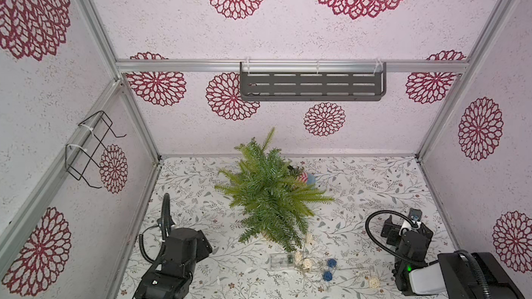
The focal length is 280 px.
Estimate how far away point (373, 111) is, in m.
1.122
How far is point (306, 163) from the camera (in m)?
1.215
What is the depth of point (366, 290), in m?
0.875
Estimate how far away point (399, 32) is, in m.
0.880
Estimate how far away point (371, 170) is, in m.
1.191
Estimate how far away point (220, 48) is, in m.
0.916
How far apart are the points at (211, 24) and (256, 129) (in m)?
0.426
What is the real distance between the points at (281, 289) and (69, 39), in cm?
92.8
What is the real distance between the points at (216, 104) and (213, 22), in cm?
30.0
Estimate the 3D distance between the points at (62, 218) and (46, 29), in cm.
47.0
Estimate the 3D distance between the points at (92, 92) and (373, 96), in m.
0.897
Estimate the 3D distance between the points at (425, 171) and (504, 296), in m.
0.879
